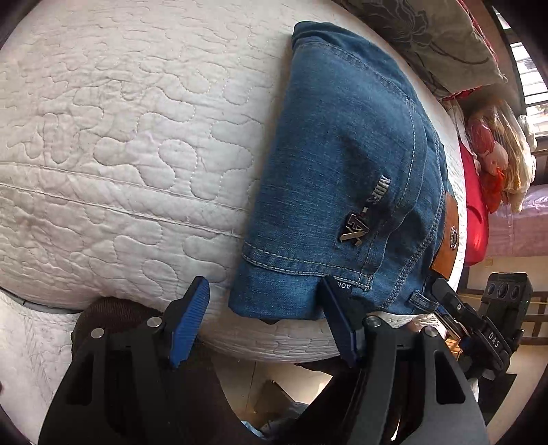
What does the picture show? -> A gripper's dark fingers reach toward a folded piece of blue denim clothing on a white quilted surface, with other items off to the right.
The point at (162, 170) to the point at (346, 164), how far? -> 100 mm
If I'm looking through this camera, how far away is the white quilted bed at (113, 143)? -> 86 mm
Let me know the depth of the point at (162, 170). -> 100 mm
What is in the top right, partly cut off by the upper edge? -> It looks like a greyish patterned pillow or cushion.
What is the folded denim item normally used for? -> Wearing as clothing
What's the camera's distance to the point at (346, 164)? -> 108 mm
